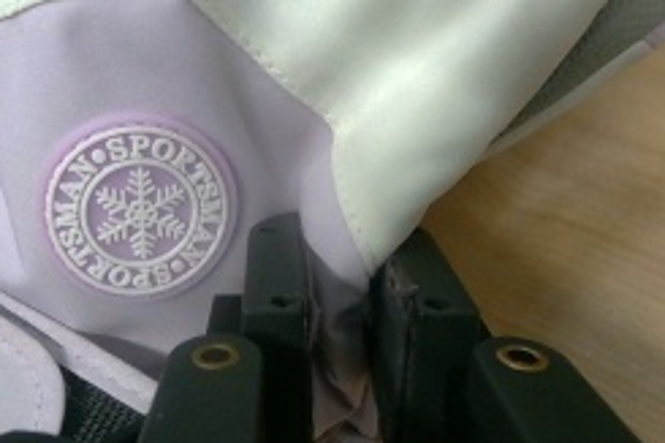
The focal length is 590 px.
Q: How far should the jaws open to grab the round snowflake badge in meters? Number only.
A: 0.027
